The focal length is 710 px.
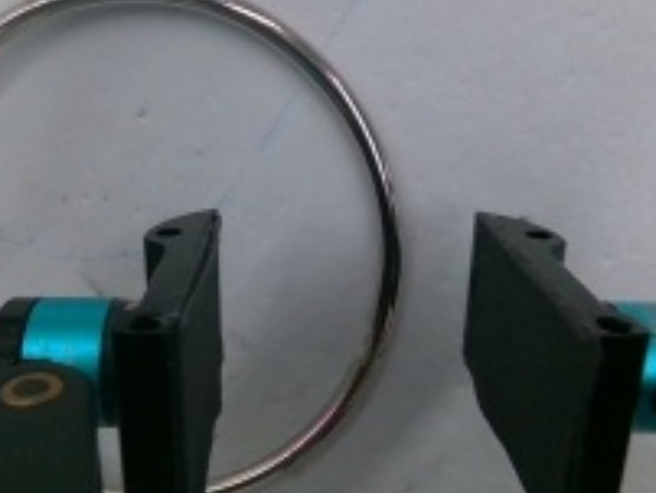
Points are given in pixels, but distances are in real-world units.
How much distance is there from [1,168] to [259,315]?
0.049 m

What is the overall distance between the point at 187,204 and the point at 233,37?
27 mm

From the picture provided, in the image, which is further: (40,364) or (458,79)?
(458,79)

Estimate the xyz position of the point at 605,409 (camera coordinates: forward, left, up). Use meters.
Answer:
(0.068, -0.026, -0.015)

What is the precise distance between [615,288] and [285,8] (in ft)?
0.222

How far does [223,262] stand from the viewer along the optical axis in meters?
0.116

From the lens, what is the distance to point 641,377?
0.068 meters

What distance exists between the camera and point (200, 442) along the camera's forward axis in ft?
0.256

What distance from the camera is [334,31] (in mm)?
107

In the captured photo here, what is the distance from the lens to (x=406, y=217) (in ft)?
0.373

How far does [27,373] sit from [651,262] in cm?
9.3

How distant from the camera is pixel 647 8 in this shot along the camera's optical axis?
0.344 ft

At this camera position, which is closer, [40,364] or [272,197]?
[40,364]

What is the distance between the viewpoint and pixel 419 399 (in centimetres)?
12.1

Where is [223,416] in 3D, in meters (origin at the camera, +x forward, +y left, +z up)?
(0.123, 0.018, -0.030)

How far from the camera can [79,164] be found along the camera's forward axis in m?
0.113

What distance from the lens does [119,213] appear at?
115 mm

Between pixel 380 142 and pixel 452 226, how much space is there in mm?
18

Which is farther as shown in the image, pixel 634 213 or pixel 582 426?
pixel 634 213

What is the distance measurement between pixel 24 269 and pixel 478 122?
0.078 meters

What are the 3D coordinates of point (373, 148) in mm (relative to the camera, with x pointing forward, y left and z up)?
(110, -7, 15)
